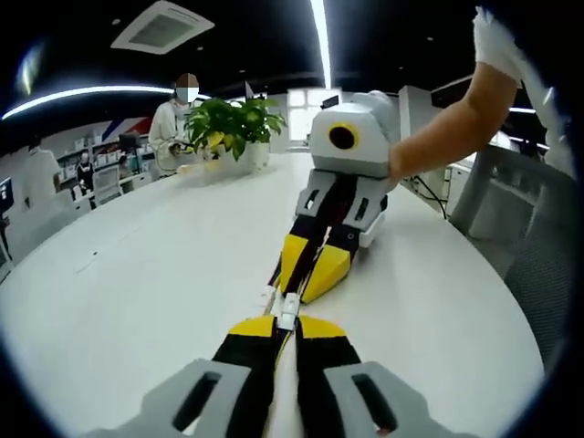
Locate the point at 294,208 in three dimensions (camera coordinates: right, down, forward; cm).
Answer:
(0.7, -3.1, 33.3)

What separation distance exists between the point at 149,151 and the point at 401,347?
630.1 cm

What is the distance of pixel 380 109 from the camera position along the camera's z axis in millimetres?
143

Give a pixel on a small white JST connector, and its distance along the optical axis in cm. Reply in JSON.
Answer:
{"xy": [287, 311], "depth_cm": 12.5}

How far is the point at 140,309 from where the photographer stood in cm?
12.3

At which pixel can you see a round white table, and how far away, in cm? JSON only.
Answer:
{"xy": [137, 274], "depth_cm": 16.9}

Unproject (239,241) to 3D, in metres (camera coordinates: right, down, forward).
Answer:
(-0.064, 0.019, 0.237)

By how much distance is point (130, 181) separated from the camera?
82.52 inches

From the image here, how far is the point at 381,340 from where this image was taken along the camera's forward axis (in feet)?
0.334

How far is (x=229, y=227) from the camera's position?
0.275m

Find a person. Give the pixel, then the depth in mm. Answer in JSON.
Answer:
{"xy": [172, 123], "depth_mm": 1062}

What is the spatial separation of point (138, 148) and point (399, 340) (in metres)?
4.724

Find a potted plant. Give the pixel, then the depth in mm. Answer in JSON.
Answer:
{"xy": [233, 123], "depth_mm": 557}

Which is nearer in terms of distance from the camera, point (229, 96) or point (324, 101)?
point (324, 101)

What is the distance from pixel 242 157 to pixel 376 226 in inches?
23.33

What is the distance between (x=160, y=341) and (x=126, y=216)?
444mm

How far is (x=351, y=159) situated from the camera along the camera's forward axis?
0.165 metres

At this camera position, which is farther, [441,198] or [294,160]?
[441,198]

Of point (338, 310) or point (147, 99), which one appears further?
point (147, 99)

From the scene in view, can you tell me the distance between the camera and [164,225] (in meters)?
0.294

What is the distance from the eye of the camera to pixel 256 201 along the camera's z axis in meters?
0.385
